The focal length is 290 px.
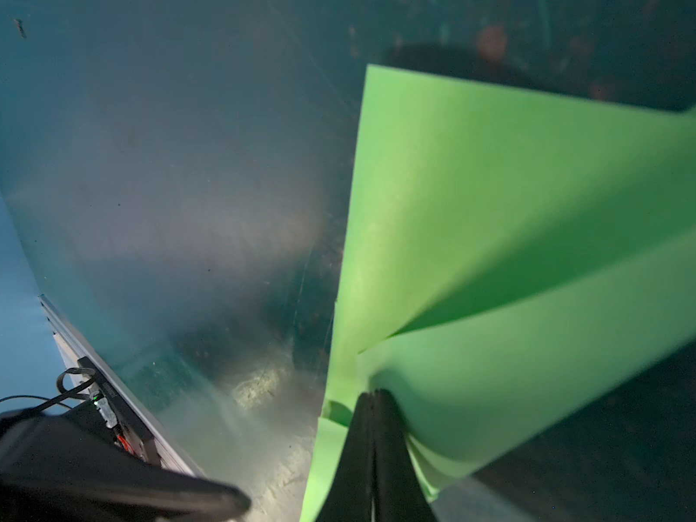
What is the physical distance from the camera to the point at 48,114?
0.213m

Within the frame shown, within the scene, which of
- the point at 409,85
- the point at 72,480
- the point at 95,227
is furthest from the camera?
the point at 95,227

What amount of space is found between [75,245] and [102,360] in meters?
0.176

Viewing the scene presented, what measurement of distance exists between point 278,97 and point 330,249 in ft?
0.145

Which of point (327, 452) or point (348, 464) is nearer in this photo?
point (348, 464)

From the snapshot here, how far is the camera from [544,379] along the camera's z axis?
6.2 centimetres

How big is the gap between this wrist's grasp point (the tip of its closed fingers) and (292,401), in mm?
50

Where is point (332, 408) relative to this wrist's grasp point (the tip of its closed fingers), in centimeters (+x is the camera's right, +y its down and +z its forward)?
(-1.1, 0.8, 2.0)

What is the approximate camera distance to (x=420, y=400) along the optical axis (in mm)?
85

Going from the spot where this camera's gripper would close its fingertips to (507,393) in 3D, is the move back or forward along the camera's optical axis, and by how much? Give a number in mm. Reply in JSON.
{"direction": "back", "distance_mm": 29}

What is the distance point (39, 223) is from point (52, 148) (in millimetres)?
183

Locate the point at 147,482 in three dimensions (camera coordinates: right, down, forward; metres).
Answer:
(-0.076, 0.078, 0.121)

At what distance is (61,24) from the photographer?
15.5cm

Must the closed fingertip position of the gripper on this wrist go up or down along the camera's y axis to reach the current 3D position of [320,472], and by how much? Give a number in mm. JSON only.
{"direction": "down", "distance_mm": 44}

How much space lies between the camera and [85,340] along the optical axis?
1.368 feet

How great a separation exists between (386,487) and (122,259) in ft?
0.751

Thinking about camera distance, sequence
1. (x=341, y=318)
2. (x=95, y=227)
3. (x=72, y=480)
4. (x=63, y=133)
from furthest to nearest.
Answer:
1. (x=95, y=227)
2. (x=63, y=133)
3. (x=72, y=480)
4. (x=341, y=318)

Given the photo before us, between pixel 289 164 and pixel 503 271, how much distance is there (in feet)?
0.216

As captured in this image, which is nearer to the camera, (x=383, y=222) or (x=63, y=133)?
(x=383, y=222)

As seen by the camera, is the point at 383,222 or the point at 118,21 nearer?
the point at 383,222

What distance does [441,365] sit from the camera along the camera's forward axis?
77mm

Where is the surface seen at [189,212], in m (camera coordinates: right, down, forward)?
(-0.071, -0.021, 0.136)

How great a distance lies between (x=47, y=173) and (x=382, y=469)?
13.88 inches

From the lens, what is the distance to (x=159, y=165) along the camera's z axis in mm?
139

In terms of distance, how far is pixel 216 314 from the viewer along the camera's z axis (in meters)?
0.154

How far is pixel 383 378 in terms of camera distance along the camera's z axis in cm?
9.2

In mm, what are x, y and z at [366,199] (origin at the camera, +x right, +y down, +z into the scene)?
(5, -15, 75)
